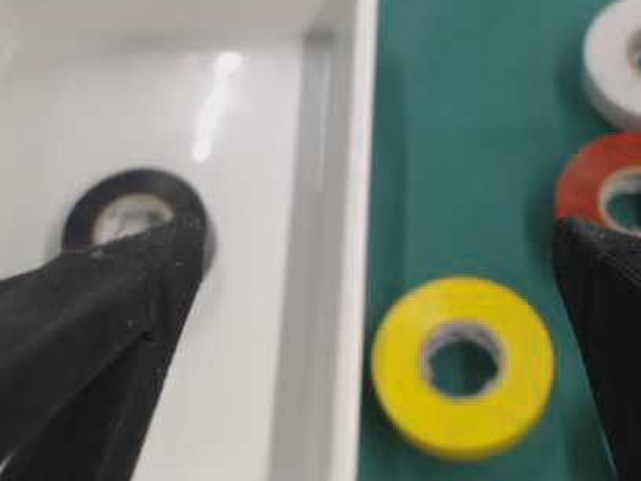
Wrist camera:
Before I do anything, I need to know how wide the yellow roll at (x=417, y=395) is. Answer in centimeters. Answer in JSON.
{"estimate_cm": 7.4}
